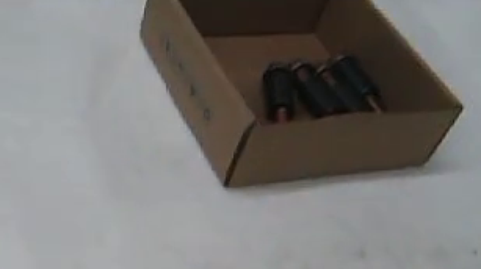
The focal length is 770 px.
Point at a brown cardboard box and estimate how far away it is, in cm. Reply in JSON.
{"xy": [215, 28], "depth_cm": 55.6}
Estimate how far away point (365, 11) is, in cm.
54.2
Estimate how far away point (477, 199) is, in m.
0.491
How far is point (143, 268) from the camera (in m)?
0.388
